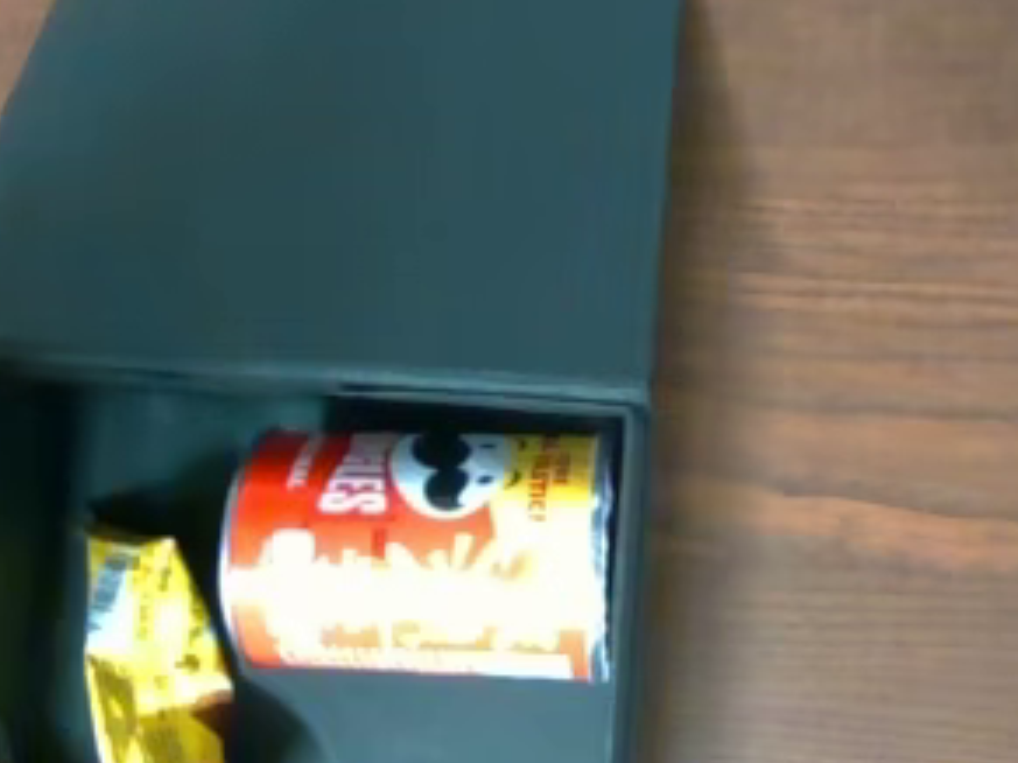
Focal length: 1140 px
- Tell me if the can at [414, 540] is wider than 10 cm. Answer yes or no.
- no
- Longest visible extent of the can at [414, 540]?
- 9.8 cm
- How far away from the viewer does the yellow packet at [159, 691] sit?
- 34.3 cm
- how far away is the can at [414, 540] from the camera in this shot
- 29.2 cm
